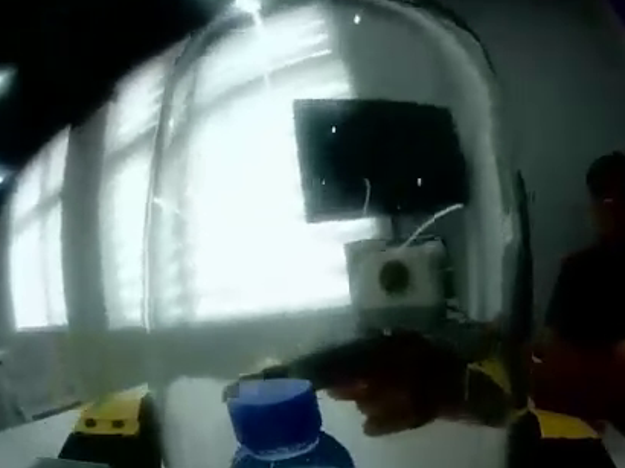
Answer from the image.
Distance of the surface at (506, 93) from the lens in metres?
1.00
Which is farther from the spot the photo was taken from, the surface at (128, 205) or the surface at (508, 92)?
surface at (128, 205)
Tell me the distance from the camera to the surface at (127, 165). (Unit: metres)
1.69
is the camera less than 0.7 m away from the surface at (107, 256)
No.
Would you say the surface at (78, 261) sits under 0.72 m away from the camera?
No.
What's the as-the-crow-flies distance from the surface at (506, 93) to the surface at (127, 165) in metres?
1.98
The surface at (112, 165) — depth in metres?
1.74
I need the actual distance from the surface at (78, 261) to the surface at (107, 256), not the on-screen one. (Unit: metres)
0.37
